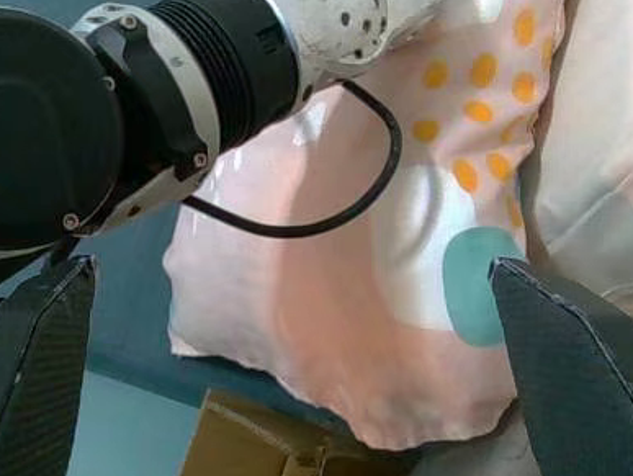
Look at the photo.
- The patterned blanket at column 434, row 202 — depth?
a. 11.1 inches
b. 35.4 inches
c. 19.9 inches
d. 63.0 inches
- a
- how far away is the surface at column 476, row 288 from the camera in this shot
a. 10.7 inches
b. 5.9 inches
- a
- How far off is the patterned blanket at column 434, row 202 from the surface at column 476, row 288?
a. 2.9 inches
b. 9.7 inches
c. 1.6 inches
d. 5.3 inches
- c
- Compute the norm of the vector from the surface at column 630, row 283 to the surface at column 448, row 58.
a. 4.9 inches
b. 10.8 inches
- a
